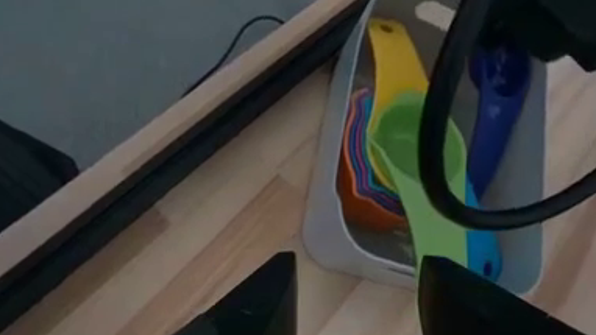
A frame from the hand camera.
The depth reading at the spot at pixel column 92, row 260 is 29.5 centimetres.
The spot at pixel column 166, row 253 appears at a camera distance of 31.0 centimetres.
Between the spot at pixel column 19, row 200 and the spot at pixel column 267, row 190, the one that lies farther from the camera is the spot at pixel column 19, row 200.
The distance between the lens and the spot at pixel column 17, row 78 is 125.4 centimetres.
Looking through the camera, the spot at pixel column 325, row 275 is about 33.8 centimetres away.
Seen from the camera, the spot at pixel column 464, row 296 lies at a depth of 7.9 centimetres.
